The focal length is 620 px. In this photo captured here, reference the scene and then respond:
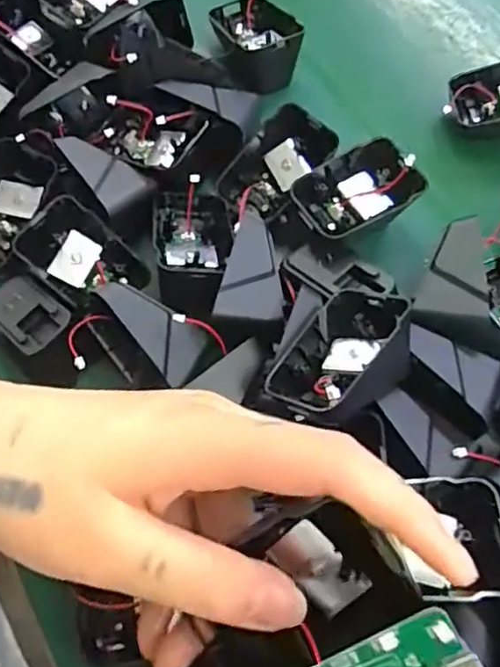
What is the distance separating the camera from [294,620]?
0.187 meters

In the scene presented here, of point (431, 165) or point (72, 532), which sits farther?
point (431, 165)

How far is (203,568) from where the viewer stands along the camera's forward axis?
0.180m

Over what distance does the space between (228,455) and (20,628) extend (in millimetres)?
262

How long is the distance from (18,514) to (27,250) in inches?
7.30

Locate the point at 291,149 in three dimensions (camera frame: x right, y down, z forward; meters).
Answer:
(0.024, -0.110, 0.364)

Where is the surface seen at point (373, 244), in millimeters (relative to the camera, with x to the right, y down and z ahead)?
(72, -53, 365)

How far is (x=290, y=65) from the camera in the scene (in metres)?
0.391

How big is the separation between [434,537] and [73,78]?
1.066 feet

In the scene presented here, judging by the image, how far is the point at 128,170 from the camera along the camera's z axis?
350 millimetres

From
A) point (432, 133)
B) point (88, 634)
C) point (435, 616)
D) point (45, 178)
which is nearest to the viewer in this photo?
point (435, 616)

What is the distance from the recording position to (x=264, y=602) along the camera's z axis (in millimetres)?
185

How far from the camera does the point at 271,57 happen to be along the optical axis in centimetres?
38.6

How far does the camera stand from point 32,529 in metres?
0.180

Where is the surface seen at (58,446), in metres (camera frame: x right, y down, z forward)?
(-0.056, 0.033, 0.185)

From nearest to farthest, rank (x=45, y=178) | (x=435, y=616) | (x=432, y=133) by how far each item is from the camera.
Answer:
(x=435, y=616)
(x=45, y=178)
(x=432, y=133)

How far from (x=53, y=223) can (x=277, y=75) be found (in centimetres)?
17.8

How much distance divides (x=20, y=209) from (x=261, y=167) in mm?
147

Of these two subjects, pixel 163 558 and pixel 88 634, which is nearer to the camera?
pixel 163 558

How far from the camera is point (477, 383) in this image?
1.022 ft

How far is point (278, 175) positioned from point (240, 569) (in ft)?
0.799

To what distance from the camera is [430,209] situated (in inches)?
16.48

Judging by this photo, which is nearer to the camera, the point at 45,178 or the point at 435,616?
the point at 435,616
